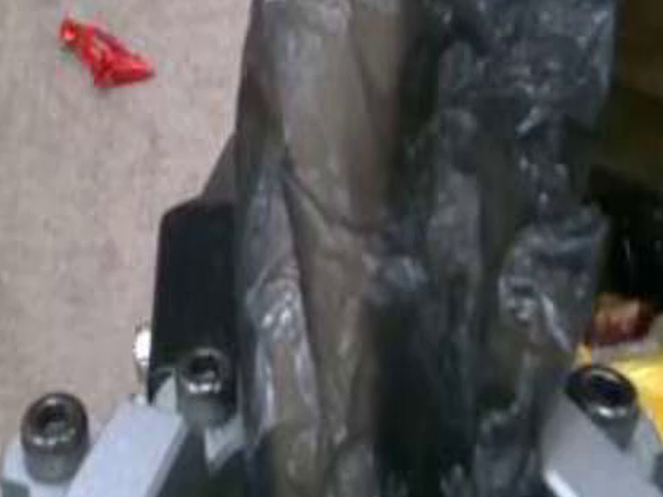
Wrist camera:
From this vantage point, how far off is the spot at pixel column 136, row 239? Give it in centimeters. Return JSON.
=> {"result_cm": 57.1}
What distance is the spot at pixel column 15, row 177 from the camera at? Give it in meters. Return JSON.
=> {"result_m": 0.576}
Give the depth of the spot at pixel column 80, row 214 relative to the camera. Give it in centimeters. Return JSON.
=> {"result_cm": 57.3}
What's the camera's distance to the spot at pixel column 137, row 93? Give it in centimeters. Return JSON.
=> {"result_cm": 62.5}
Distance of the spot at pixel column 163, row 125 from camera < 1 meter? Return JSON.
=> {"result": true}
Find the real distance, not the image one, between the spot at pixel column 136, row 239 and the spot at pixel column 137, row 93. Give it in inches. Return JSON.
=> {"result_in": 4.2}
